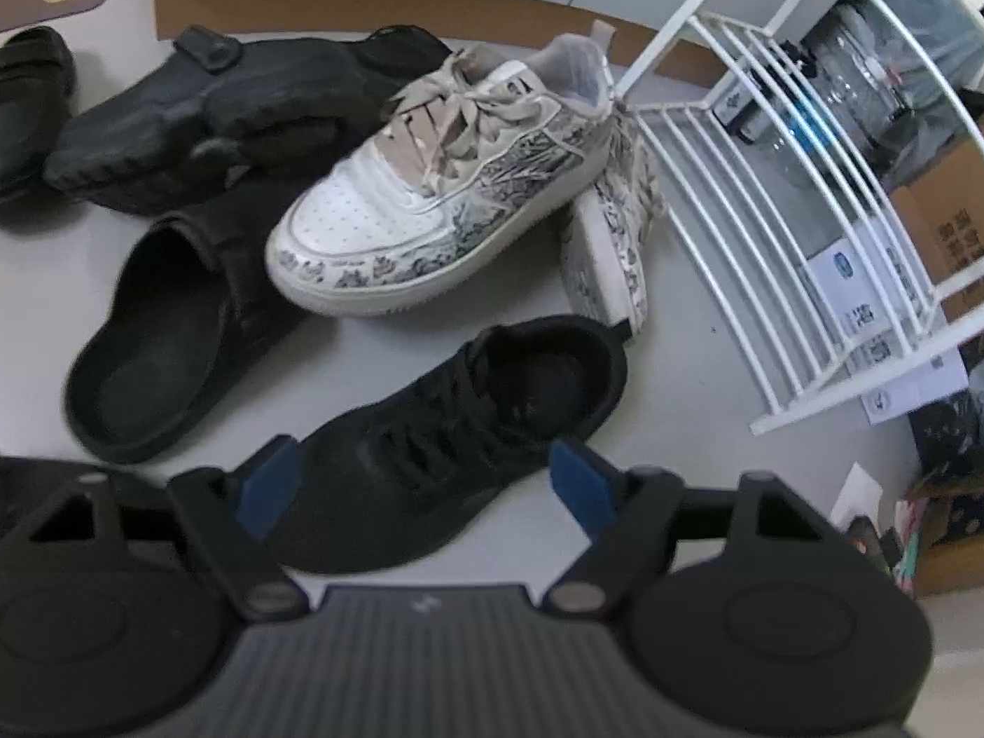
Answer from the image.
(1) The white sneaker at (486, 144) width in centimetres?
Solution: It measures about 12.5 cm.
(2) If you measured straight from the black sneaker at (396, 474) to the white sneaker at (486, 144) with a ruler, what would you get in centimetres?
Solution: Approximately 20.7 cm.
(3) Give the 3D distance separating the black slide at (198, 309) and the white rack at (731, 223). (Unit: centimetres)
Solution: Best guess: 65.7 cm.
